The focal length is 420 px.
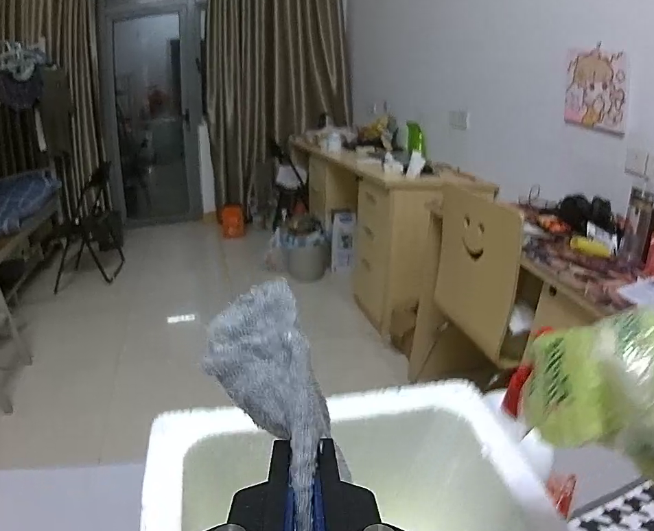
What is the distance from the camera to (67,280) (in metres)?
2.480

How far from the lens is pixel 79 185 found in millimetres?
3055

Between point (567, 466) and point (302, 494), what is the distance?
39.0cm

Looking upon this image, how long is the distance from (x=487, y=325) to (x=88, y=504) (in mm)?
1040

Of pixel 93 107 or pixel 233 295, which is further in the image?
pixel 93 107

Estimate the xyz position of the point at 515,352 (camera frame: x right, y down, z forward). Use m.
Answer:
(0.511, 0.215, 1.041)

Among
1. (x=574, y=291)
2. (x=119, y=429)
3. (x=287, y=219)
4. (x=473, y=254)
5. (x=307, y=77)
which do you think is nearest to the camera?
(x=574, y=291)

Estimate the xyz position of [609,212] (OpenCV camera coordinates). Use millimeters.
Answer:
(889, -209, 1123)

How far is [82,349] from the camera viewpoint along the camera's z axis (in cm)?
175.9

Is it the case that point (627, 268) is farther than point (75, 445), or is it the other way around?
point (75, 445)

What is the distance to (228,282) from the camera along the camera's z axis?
245.7 centimetres

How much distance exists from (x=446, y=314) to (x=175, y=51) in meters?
3.154

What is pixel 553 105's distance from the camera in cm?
142.2

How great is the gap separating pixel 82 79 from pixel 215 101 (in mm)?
1138

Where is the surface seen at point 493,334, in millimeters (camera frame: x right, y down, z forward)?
(453, 172, 1072)

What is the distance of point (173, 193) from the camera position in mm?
3548

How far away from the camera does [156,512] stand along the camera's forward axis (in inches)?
5.33

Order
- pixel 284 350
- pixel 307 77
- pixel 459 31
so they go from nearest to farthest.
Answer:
pixel 284 350 → pixel 459 31 → pixel 307 77

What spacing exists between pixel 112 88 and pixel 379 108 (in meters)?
2.179

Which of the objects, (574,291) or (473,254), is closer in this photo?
(574,291)

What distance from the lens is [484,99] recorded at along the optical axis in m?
1.842

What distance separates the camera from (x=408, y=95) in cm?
254.2

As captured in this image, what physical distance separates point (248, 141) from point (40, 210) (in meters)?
1.727
